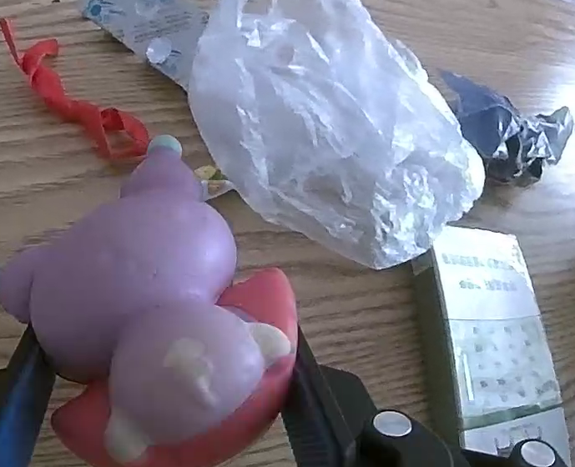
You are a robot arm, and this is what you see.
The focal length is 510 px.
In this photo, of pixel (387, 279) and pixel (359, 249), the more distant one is pixel (387, 279).
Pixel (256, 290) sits 4 inches from the camera.
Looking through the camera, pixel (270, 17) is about 5 inches away.
